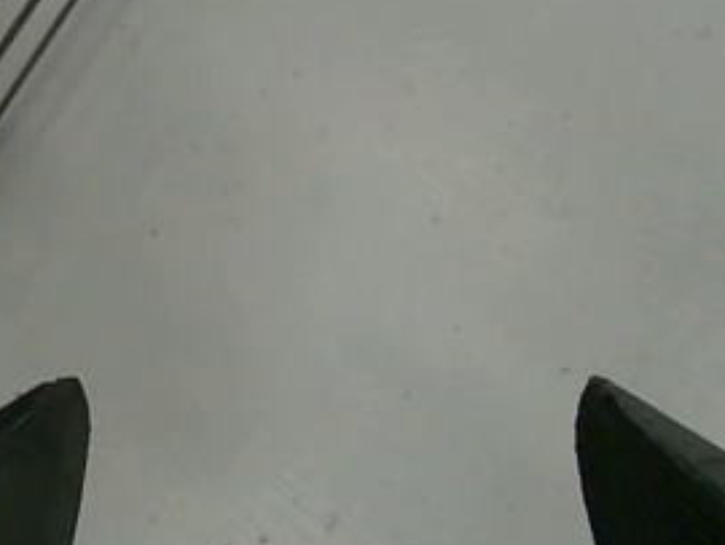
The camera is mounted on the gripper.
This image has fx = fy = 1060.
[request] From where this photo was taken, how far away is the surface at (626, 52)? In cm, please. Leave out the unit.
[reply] 40.0
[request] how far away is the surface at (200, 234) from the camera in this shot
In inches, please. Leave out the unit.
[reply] 17.6
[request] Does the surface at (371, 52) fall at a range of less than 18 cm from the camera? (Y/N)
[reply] N
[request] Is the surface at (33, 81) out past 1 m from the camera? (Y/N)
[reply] N
